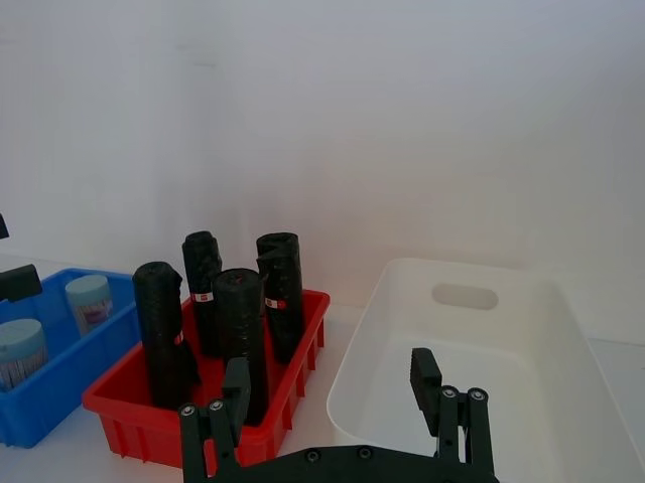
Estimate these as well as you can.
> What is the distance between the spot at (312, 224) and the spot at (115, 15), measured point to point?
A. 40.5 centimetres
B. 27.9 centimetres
A.
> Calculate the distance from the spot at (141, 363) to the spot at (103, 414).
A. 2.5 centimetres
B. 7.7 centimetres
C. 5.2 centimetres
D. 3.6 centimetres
B.
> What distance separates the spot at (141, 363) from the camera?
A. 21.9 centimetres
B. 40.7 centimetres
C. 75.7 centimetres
B.
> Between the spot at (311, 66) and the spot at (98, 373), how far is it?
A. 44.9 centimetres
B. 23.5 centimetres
A.
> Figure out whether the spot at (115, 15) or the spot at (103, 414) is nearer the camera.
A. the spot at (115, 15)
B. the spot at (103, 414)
B.
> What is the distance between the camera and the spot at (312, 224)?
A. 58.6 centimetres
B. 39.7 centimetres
A.
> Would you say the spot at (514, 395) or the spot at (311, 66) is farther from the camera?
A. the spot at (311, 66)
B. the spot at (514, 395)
A.
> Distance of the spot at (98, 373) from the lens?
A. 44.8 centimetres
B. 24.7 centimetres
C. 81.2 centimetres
A.
